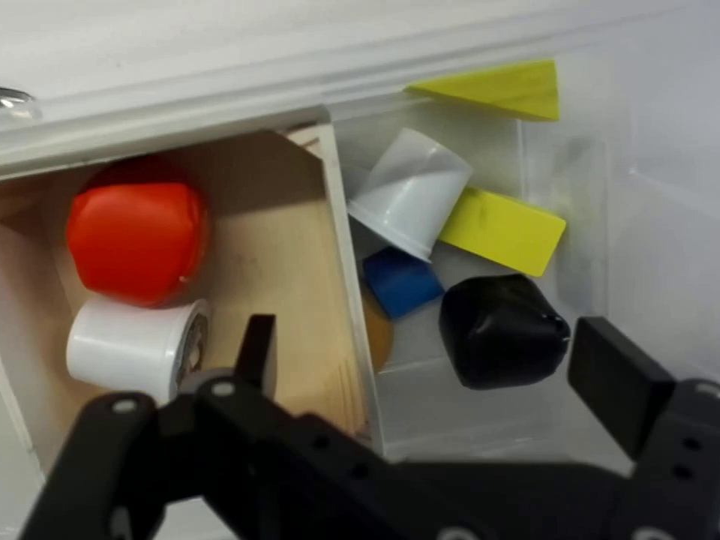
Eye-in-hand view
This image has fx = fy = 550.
how far away is the spot at pixel column 268, row 353 from the camera in this shot
=> Roughly 13.3 centimetres.
Checking: how far is the spot at pixel column 355, row 312 from my camera right now?
=> Roughly 19.9 centimetres.
Do you think the spot at pixel column 75, row 469 or the spot at pixel column 230, row 361 is closer to the camera?
=> The spot at pixel column 75, row 469.
Would you say the spot at pixel column 256, row 398 sits under 20 centimetres away from the camera? (Y/N)
=> Y.
So how far away from us is the spot at pixel column 286, row 378 in this picture?
=> Roughly 25.9 centimetres.
